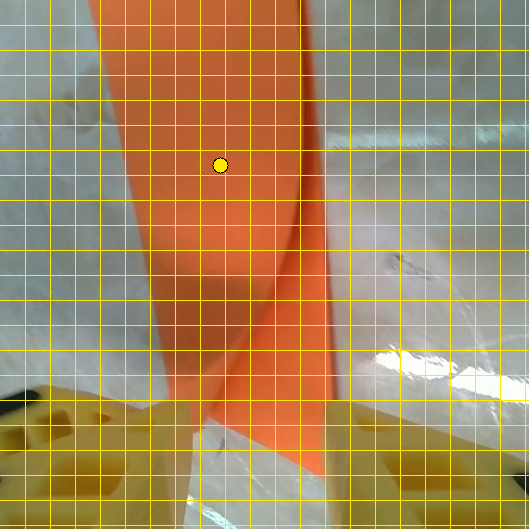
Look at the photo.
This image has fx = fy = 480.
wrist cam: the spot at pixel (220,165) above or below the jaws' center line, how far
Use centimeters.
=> In the gripper's frame, the spot at pixel (220,165) sits relative to its pointing line, up or down, at 2.2 centimeters up.
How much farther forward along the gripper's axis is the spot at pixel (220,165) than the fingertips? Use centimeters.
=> To be level with the spot at pixel (220,165), the gripper must still advance 9.9 centimeters.
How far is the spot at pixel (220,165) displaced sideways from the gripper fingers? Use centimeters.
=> The arm's lateral step to align the jaws with the spot at pixel (220,165) is 1.3 centimeters to the left.
